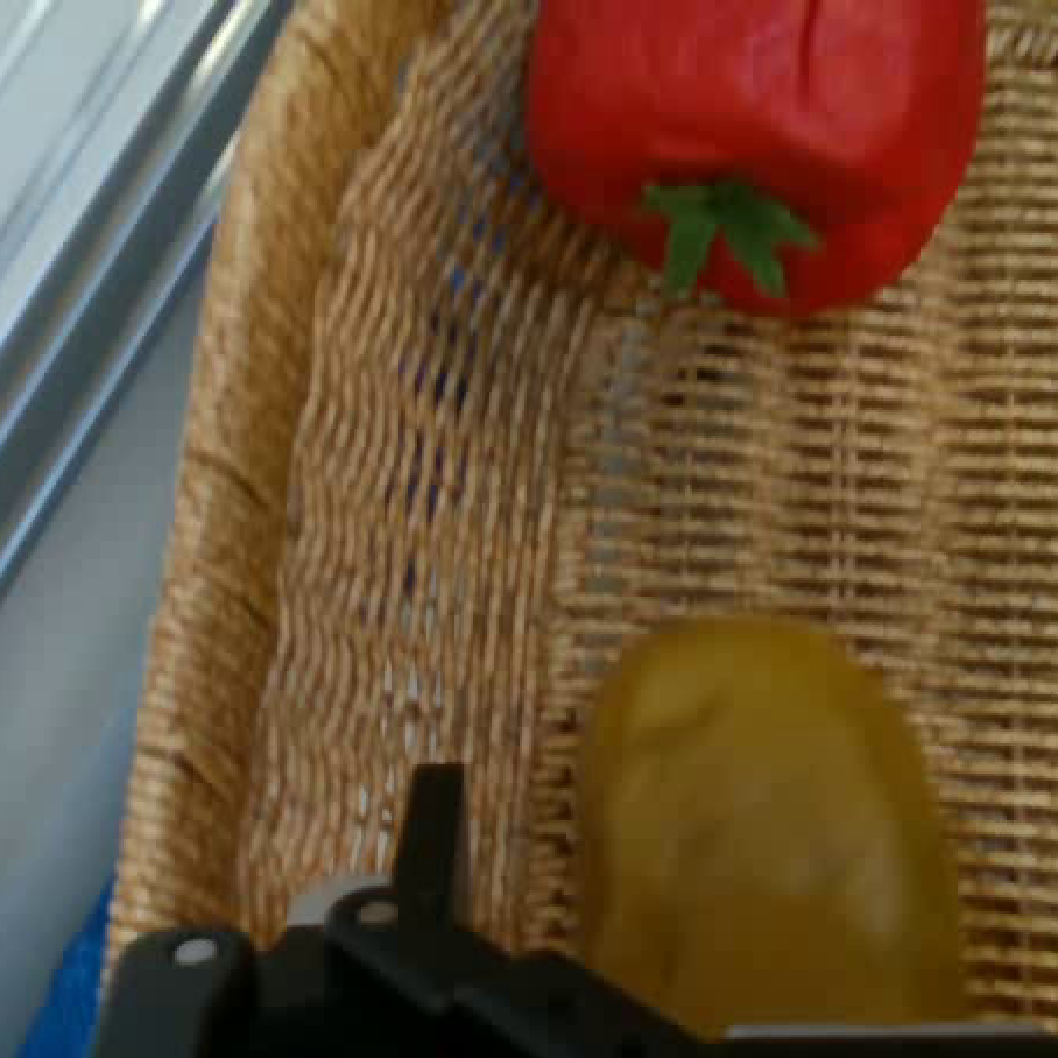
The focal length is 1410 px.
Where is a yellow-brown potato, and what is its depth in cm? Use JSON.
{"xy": [770, 819], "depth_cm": 18.2}
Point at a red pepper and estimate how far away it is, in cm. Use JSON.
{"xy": [756, 129], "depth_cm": 21.0}
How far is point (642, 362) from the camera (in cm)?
26.7
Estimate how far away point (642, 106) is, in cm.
21.4
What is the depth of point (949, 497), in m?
0.249
